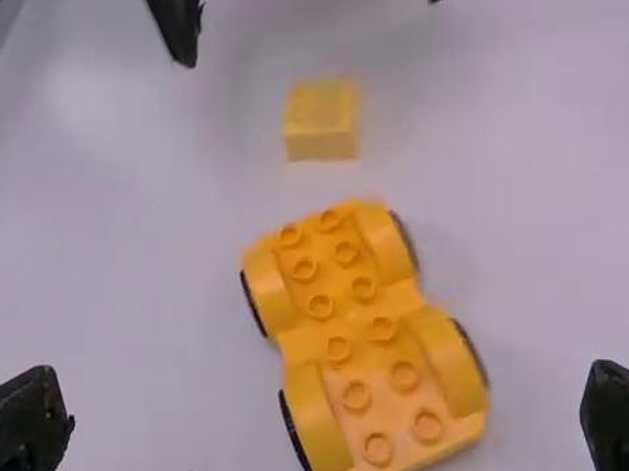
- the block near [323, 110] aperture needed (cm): 3.4
